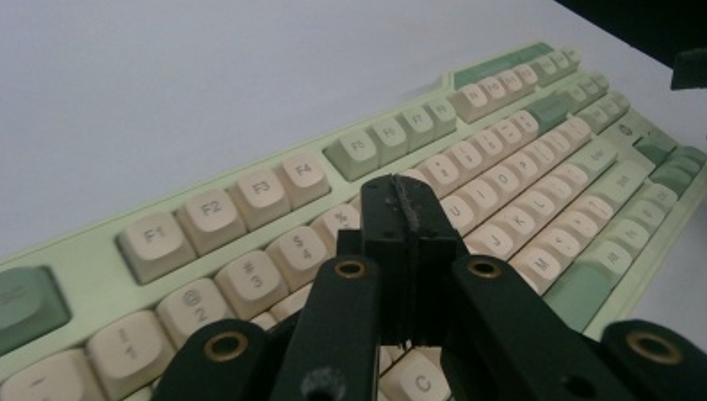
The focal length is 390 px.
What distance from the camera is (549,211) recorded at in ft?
0.58

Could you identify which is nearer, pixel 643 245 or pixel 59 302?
pixel 59 302

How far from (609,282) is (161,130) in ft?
0.72

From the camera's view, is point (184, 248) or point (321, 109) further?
point (321, 109)

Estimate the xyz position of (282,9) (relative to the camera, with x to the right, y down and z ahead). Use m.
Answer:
(-0.055, -0.148, 0.299)

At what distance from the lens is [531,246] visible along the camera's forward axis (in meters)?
0.16

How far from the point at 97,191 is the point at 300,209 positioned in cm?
9.3

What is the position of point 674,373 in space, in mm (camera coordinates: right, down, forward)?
(43, 23, 52)

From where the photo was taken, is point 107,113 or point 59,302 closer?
point 59,302

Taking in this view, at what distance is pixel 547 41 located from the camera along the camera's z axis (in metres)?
0.38

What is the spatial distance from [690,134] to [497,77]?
0.23 meters

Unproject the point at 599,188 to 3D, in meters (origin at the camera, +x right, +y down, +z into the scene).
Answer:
(0.127, -0.006, 0.199)

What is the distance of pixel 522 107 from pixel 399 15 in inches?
6.65

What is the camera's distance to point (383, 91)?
0.862 ft

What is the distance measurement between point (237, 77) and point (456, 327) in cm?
21.0

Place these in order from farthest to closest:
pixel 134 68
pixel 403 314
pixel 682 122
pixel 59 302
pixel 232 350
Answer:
pixel 682 122, pixel 134 68, pixel 59 302, pixel 403 314, pixel 232 350

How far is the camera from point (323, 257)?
0.431ft

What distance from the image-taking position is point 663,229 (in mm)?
200

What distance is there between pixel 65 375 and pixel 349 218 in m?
0.09

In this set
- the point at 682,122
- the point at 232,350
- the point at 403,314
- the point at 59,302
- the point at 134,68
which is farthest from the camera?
the point at 682,122

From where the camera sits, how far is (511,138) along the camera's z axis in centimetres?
20.0

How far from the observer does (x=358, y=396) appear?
48mm

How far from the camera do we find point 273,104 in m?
0.23
